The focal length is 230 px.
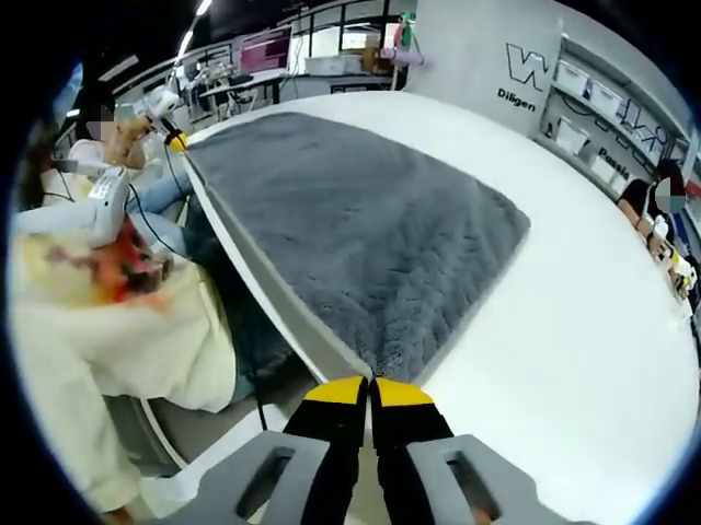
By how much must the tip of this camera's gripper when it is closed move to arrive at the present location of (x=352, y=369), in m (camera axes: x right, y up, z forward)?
(-0.018, -0.005, 0.008)

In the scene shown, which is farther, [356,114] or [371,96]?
[371,96]

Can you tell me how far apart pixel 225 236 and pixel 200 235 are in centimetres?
51.1

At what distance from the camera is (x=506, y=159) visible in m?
0.432

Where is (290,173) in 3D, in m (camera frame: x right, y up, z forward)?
(-0.101, 0.138, 0.291)

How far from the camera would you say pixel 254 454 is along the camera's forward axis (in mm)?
48

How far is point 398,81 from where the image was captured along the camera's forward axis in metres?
2.078

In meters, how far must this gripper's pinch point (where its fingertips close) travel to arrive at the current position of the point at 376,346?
0.019

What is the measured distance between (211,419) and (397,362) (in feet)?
1.721

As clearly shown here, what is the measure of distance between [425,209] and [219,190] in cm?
27.7

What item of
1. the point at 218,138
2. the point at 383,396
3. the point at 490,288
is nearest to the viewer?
the point at 383,396

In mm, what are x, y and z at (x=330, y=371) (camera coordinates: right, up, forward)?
(-21, -62, 136)

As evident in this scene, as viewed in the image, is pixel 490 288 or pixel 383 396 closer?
pixel 383 396

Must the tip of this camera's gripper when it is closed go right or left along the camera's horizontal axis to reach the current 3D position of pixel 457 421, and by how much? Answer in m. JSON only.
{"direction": "right", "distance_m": 0.051}

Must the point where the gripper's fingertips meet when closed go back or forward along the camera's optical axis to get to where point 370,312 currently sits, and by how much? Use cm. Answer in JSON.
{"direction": "forward", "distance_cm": 3.4}

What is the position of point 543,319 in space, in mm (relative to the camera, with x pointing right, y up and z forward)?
(176, -46, 173)

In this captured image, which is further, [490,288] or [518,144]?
[518,144]

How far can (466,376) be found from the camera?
14.3cm

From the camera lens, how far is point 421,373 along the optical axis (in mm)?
135

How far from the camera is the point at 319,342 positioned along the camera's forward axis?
0.148 meters

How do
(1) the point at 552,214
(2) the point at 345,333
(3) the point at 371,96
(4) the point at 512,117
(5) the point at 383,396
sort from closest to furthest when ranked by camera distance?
(5) the point at 383,396 → (2) the point at 345,333 → (1) the point at 552,214 → (3) the point at 371,96 → (4) the point at 512,117

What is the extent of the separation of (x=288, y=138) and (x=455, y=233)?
0.368 meters

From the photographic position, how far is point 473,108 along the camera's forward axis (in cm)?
195.4

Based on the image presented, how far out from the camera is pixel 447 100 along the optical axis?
2.047m

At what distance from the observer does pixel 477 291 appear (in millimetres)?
182

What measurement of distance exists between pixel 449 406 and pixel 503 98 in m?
2.922

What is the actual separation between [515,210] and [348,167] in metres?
0.245
